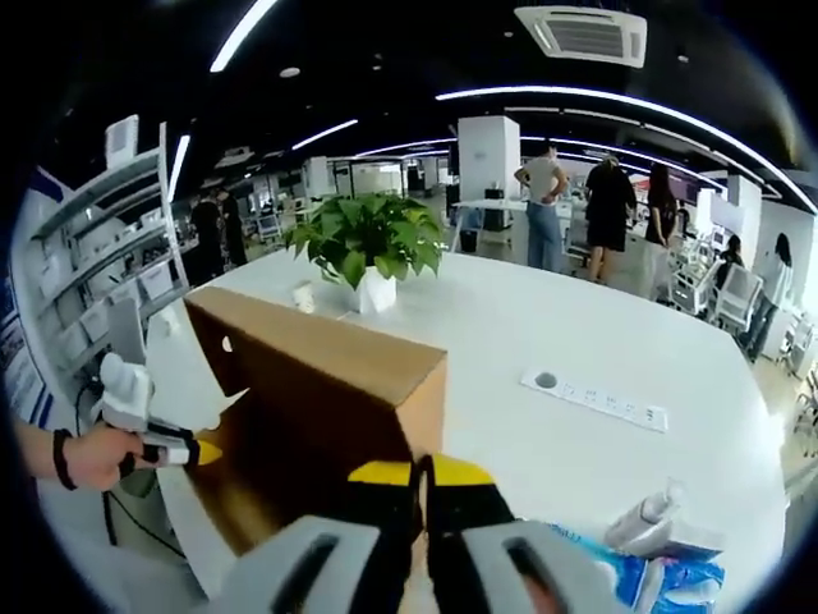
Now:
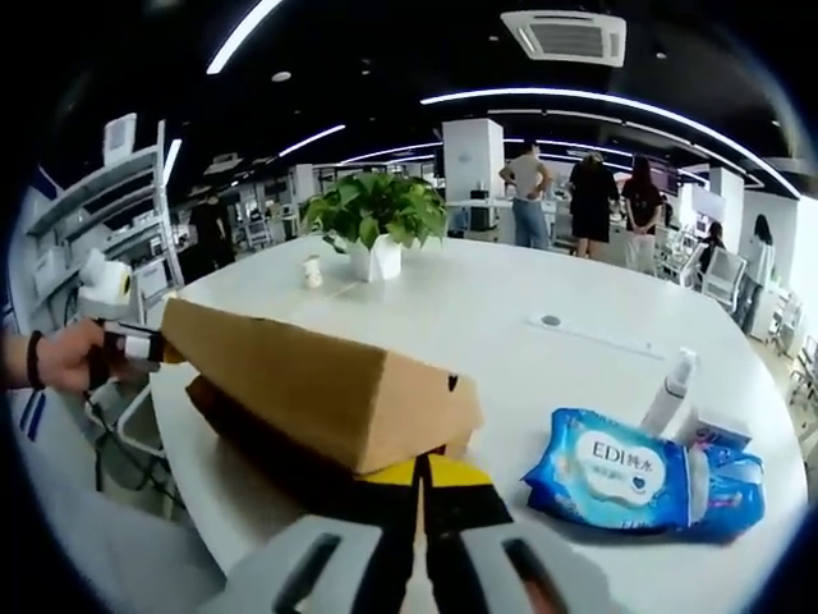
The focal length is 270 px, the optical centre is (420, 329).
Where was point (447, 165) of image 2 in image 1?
[462, 162]
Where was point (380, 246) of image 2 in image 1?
[370, 277]
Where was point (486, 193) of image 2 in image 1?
[501, 193]
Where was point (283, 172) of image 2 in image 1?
[296, 164]
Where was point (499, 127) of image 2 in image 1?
[515, 124]
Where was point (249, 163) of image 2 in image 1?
[261, 156]
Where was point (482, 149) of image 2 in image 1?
[498, 146]
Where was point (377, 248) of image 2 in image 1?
[367, 280]
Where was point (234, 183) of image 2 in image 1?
[247, 175]
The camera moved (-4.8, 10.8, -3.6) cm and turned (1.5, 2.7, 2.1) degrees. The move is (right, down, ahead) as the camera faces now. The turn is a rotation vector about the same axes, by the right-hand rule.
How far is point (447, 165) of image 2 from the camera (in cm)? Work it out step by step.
Same point in image 1: (462, 162)
Lens distortion: too large to triangulate
Depth by eye: about 490.5 cm
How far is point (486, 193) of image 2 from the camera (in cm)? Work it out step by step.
Same point in image 1: (501, 193)
Lens distortion: too large to triangulate
Depth by eye: about 473.4 cm
